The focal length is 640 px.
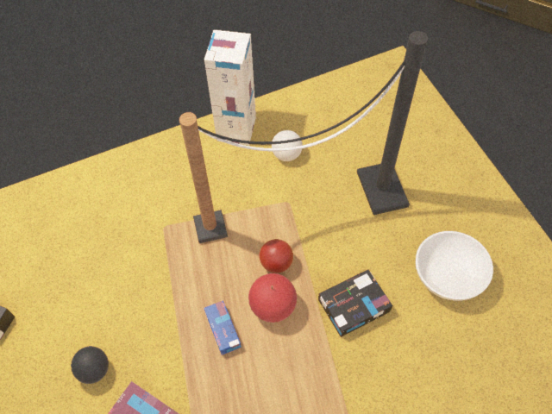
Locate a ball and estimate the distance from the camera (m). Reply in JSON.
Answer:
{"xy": [286, 154], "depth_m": 1.164}

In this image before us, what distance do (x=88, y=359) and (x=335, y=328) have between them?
1.267 feet

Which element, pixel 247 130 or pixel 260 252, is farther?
pixel 247 130

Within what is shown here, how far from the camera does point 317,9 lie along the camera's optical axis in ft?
8.747

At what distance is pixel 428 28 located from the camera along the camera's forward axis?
259.6 centimetres

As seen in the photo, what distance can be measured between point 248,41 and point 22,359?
632mm

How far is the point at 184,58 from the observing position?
8.332 ft

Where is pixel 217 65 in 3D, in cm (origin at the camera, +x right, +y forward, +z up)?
(-9.5, 104.6, 23.0)

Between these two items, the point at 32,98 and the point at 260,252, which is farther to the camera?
the point at 32,98

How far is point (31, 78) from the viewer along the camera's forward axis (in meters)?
2.498

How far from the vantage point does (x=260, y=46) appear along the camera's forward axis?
2565 mm

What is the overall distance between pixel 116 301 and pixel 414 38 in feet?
2.048

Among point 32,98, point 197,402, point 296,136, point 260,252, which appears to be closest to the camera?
point 197,402

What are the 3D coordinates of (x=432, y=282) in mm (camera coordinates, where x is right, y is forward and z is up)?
(257, 1069, -124)

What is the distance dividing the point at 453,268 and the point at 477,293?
0.073 meters

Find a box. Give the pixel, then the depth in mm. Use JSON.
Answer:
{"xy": [231, 84], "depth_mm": 1079}

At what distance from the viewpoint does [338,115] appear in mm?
1257

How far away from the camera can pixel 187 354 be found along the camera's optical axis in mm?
1014

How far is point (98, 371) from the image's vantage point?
3.146ft
